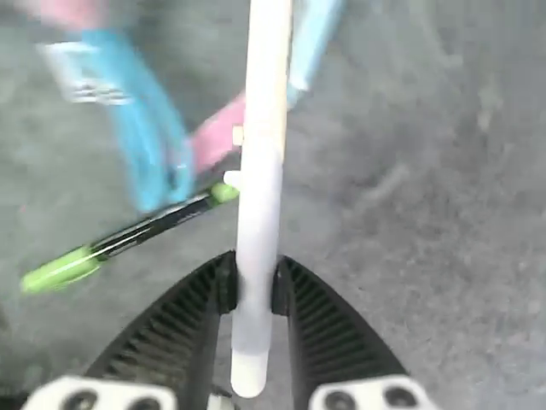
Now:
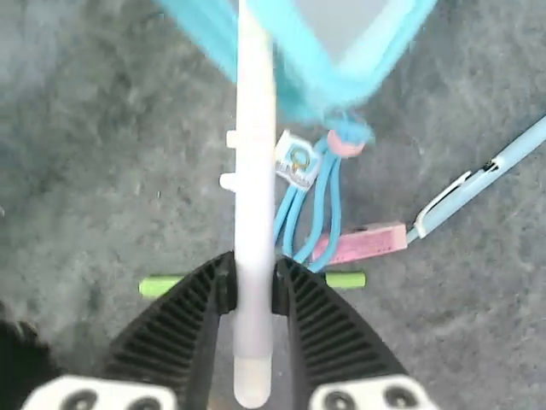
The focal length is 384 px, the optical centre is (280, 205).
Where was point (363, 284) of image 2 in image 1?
hidden
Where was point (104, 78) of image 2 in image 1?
out of view
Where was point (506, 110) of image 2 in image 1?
out of view
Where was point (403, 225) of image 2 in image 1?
hidden
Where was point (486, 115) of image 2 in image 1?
out of view
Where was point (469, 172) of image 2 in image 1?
out of view
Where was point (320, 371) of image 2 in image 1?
on the gripper
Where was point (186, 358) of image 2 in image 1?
on the gripper
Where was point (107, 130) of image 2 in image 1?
out of view
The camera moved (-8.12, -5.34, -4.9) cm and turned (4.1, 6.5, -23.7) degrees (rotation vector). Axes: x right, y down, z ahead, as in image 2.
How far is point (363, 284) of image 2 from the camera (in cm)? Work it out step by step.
Same point in image 1: hidden, so can't triangulate
Estimated depth ≈ 24.5 cm
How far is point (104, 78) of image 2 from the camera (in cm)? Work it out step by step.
Same point in image 1: out of view, so can't triangulate
Estimated depth ≈ 21.7 cm
